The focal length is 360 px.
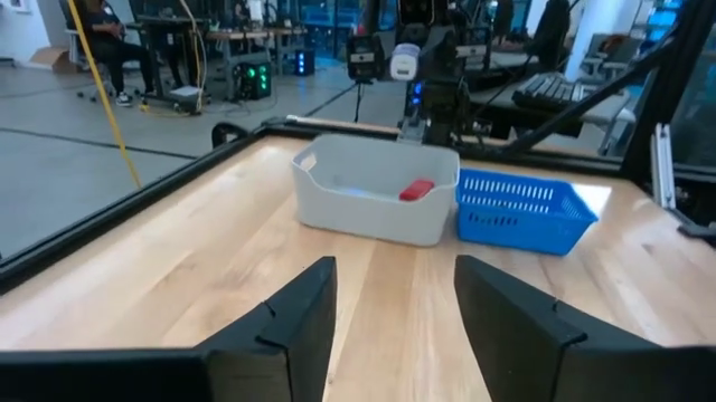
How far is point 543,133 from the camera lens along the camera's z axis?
66.7 centimetres

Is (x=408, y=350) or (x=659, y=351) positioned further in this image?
(x=408, y=350)

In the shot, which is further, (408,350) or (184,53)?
(184,53)

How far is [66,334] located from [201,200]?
9.33 inches

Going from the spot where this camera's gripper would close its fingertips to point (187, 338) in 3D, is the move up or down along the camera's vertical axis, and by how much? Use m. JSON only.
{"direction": "down", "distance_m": 0.087}

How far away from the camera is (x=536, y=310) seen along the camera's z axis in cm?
6.9

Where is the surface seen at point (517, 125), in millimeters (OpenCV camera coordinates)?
(401, -203, 924)

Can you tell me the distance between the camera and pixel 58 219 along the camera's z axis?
194.5 centimetres

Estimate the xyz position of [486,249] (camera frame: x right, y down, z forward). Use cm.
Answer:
(14.7, 5.3, 42.4)

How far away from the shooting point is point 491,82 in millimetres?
1017

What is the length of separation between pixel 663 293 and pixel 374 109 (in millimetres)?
3534

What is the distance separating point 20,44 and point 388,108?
16.363ft

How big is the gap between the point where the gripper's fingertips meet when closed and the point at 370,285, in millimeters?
253

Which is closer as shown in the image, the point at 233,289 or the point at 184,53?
the point at 233,289

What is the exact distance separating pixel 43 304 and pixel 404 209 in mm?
342

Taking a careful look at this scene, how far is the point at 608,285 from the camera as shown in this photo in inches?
14.86

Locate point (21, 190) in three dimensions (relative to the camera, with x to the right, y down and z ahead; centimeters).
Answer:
(-209.5, -8.8, 221.5)

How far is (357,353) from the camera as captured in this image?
0.928ft

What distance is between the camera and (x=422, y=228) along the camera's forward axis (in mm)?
406

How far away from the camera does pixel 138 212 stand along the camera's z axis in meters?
0.449

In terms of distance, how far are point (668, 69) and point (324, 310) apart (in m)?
0.751

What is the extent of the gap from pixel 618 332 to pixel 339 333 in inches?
10.22

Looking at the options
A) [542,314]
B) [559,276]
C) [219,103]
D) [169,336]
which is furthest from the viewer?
[219,103]

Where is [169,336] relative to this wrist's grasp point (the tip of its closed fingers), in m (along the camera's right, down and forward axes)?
(-0.162, 0.086, 0.176)

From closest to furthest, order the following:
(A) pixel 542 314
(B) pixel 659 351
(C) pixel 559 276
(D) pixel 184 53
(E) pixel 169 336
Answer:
(B) pixel 659 351, (A) pixel 542 314, (E) pixel 169 336, (C) pixel 559 276, (D) pixel 184 53

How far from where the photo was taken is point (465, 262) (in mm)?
99

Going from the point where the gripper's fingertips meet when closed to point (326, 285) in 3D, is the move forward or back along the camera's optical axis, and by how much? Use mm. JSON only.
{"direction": "back", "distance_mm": 24}
